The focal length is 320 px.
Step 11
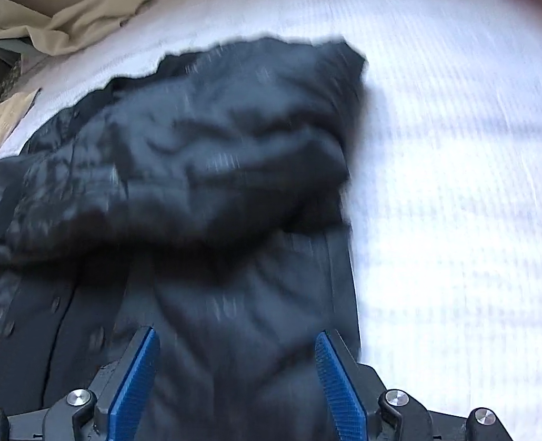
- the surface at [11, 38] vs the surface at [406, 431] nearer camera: The surface at [406, 431].
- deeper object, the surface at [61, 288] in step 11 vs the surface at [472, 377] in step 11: The surface at [61, 288] in step 11.
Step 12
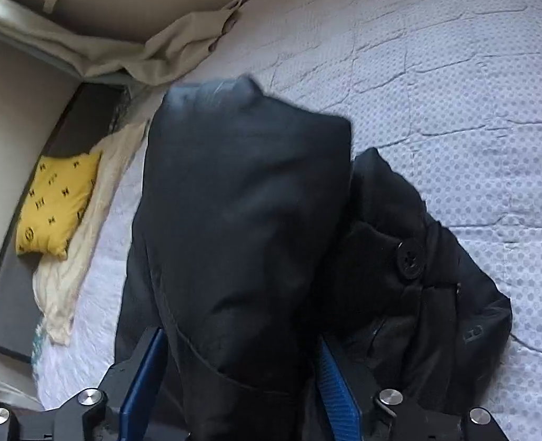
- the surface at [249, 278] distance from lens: 9 centimetres.
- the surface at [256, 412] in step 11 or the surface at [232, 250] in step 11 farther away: The surface at [232, 250] in step 11.
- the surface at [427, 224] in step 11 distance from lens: 20 centimetres.
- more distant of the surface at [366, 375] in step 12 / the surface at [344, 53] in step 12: The surface at [344, 53] in step 12.
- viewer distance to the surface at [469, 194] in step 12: 20 centimetres.
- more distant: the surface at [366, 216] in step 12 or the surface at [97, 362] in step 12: The surface at [97, 362] in step 12.
